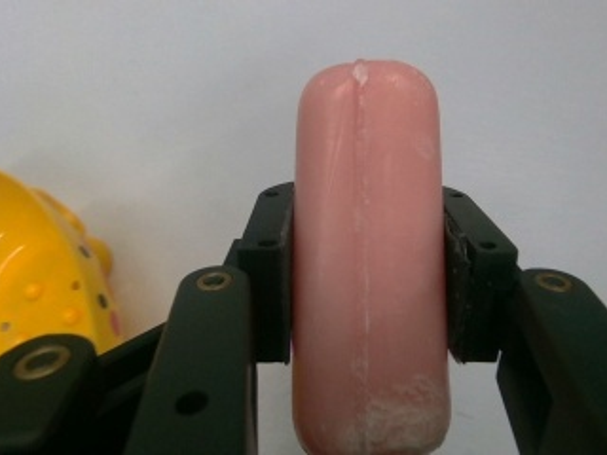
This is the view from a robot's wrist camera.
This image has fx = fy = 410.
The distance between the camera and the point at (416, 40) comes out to 23.6 centimetres.
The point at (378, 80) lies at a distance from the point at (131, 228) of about 17.5 centimetres.
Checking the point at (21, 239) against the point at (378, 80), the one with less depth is the point at (378, 80).
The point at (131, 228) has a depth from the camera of 21.3 centimetres.
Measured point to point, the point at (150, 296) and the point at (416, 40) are 20.1 centimetres apart.
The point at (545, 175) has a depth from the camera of 20.5 centimetres.
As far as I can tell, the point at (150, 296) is 20.2 centimetres from the camera.
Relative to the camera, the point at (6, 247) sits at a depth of 18.2 centimetres.
